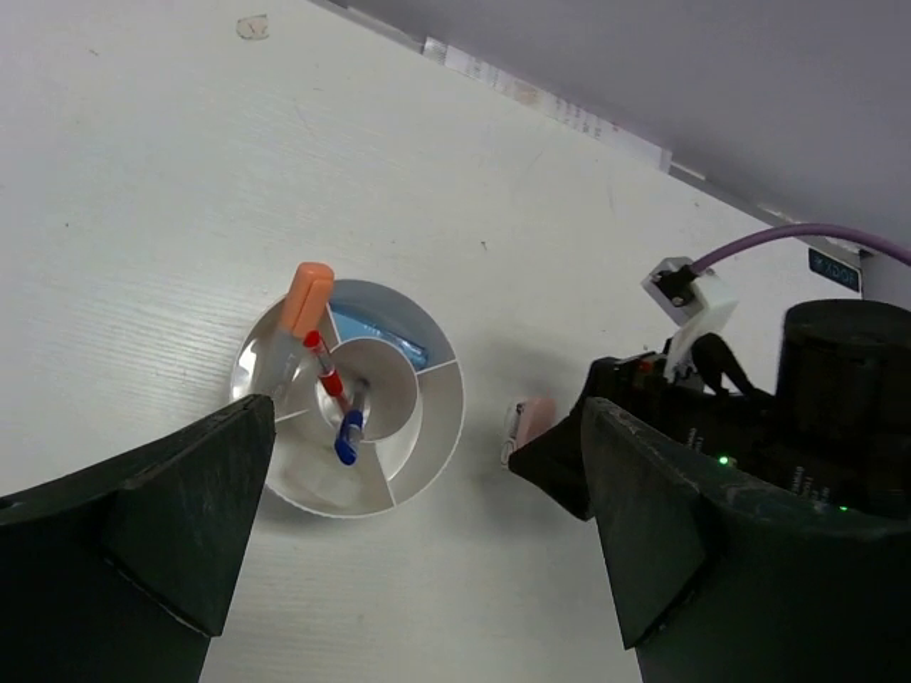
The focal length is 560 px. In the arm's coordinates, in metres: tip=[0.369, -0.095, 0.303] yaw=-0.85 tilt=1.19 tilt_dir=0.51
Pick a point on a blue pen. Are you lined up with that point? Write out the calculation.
Blue pen: pixel (349, 437)
Spot straight below the gripper: (256, 462)
Gap right in the picture ≈ 0.026 m
Gap up in the picture ≈ 0.007 m
Picture right, in the arm's axes = (cos(yaw), sin(yaw)) = (cos(-0.85), sin(-0.85)) = (0.660, -0.751)
Picture up, in the arm's axes = (-sin(yaw), cos(yaw)) = (0.751, 0.660)
Move = gap right × picture right + gap up × picture up = 0.026 × (0.660, -0.751) + 0.007 × (0.751, 0.660) = (0.022, -0.015) m
Goal = tip + move = (0.369, -0.095) + (0.022, -0.015) = (0.391, -0.110) m
Distance to move = √(0.022² + (-0.015)²) = 0.027 m
Lined up (within 0.02 m)? 0.027 ≥ 0.02, so no
